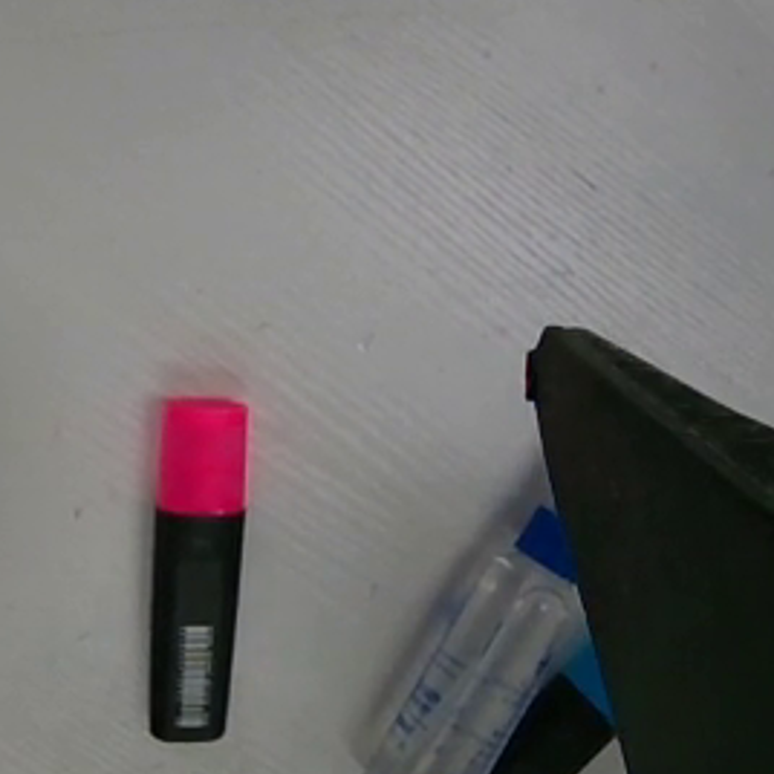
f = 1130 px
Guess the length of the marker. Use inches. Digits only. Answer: 4.2
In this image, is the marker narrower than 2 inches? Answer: yes
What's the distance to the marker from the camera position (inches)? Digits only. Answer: 13.4
